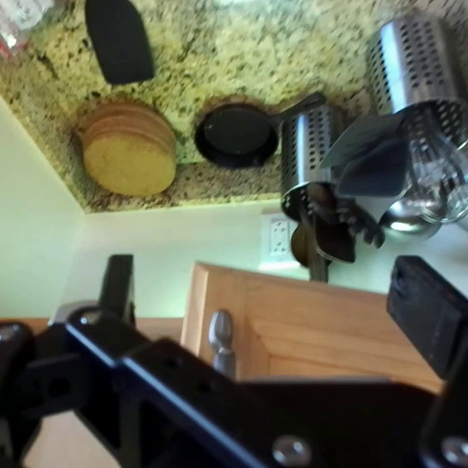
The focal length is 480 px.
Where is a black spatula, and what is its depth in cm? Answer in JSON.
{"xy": [127, 54], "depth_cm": 79.1}
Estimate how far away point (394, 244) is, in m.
0.792
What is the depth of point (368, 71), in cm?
72.9
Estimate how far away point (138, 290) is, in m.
0.906
